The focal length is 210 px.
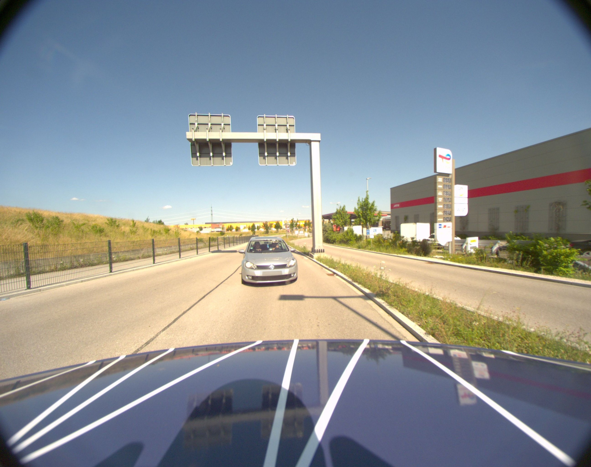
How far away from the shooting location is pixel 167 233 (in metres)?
33.8

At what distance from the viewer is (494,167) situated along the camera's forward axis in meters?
22.5

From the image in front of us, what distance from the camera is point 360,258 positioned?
1344cm

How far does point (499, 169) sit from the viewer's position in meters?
22.0

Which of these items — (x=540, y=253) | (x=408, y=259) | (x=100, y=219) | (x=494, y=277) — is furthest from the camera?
(x=100, y=219)

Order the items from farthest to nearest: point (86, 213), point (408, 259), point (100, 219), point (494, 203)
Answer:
point (86, 213), point (100, 219), point (494, 203), point (408, 259)

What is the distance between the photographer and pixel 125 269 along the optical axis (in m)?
11.0

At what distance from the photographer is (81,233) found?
18.6 m

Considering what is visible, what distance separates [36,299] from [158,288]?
9.31ft

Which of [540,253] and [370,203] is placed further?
[370,203]

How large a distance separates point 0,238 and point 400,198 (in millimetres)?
45105

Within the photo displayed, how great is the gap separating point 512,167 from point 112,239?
1602 inches

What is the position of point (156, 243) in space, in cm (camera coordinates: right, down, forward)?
(-1679, 91, 2494)

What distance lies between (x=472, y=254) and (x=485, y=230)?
16357 millimetres

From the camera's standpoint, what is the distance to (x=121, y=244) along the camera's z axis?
2071 centimetres

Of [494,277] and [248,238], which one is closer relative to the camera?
[494,277]

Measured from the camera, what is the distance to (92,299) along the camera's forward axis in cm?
566

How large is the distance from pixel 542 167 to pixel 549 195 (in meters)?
2.66

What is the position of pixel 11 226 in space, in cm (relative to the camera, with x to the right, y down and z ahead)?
(-2066, -66, 1504)

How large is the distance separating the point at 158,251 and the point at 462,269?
2172cm

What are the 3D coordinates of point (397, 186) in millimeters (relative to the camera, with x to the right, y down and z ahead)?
(18633, -9102, 38310)

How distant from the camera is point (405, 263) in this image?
11012mm
